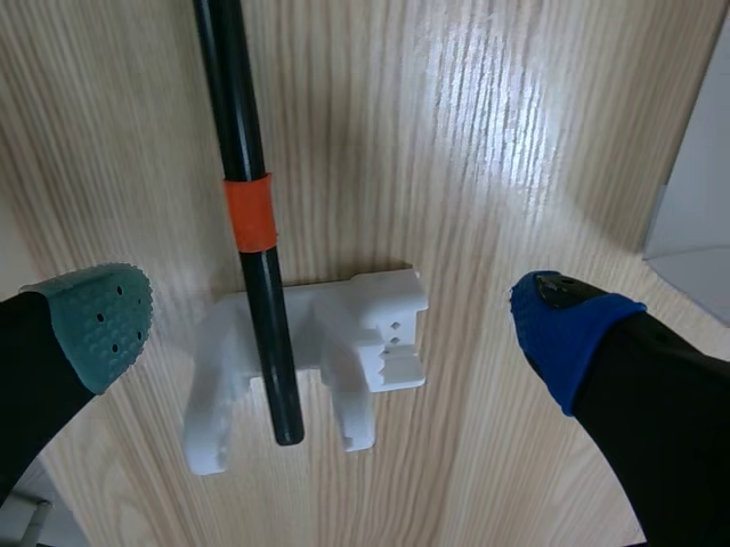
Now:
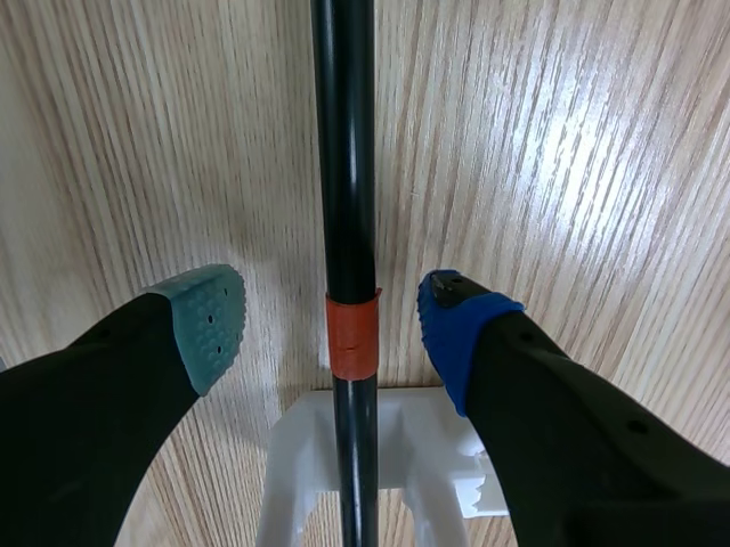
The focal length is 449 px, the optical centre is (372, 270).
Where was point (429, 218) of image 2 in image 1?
[313, 121]
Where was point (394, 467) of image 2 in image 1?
[309, 350]
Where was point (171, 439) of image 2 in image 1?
hidden
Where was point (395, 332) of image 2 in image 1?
[300, 231]
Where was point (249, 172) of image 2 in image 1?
[150, 85]
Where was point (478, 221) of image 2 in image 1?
[355, 122]
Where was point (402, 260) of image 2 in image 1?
[295, 162]
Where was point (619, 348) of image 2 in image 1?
[494, 234]
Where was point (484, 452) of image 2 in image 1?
[383, 326]
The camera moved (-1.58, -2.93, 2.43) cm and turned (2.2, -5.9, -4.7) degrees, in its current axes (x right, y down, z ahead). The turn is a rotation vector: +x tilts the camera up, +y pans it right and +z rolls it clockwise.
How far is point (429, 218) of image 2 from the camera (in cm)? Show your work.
Same point in image 1: (313, 121)
Lens distortion: small
With the camera's turn undone = (313, 121) rotated by (-2.2, 5.9, 4.7) degrees = (371, 138)
Disparity in y = 138 - 218 = -80 px
Pixels from centre = 138 - 270 = -132 px
Depth = (focal length * move down - pixels from centre * move ahead) / disparity = (449 * (-2.93) - (-132) * 2.43) / (-80) = (-1315.57 - (-320.76)) / (-80) = -994.81 / (-80) = 12.4 cm
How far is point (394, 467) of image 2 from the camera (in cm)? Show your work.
Same point in image 1: (309, 350)
Lens distortion: small
With the camera's turn undone = (309, 350) rotated by (-2.2, 5.9, 4.7) degrees = (348, 363)
Disparity in y = 363 - 467 = -104 px
Pixels from centre = 363 - 270 = 93 px
Depth = (focal length * move down - pixels from centre * move ahead) / disparity = (449 * (-2.93) - 93 * 2.43) / (-104) = (-1315.57 - 225.99) / (-104) = -1541.56 / (-104) = 14.8 cm
